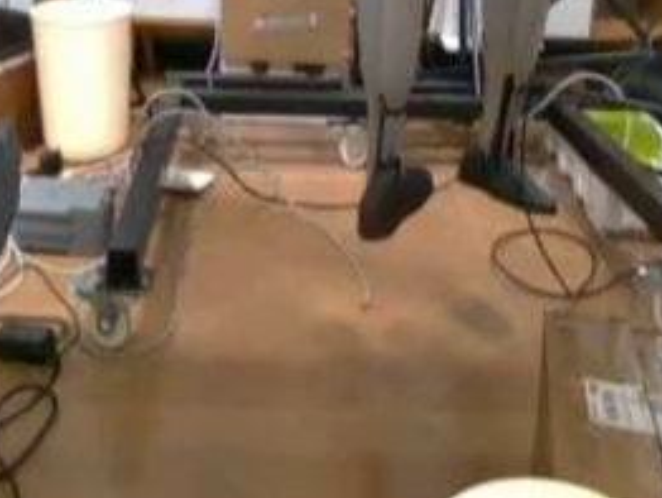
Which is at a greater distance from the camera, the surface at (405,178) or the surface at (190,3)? surface at (190,3)
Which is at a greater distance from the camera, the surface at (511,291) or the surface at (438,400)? surface at (511,291)
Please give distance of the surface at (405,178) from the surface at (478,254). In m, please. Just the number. 0.47
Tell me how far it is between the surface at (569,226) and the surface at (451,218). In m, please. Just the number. 0.26
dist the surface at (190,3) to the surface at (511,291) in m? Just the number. 1.23
